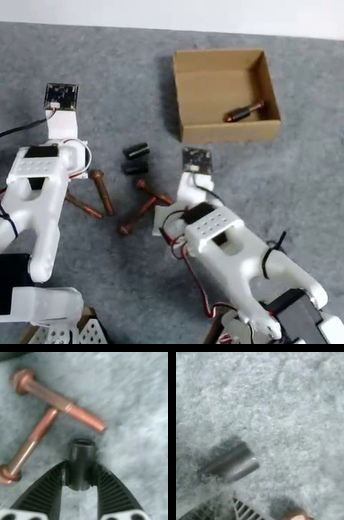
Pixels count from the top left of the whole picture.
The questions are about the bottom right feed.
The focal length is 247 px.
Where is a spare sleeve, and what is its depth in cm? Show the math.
Pixel: (232, 462)
Opposite edges: (221, 455), (236, 480)
Size in pixels = sqrt((236 - 221)^2 + (480 - 455)^2) = 29 px
Real size ≈ 1.7 cm
Depth = focal length * real size / size in pixels = 247 * 1.7 / 29 = 14.5 cm
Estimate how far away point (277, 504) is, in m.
0.149
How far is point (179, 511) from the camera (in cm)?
15.3
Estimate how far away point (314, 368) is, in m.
0.150
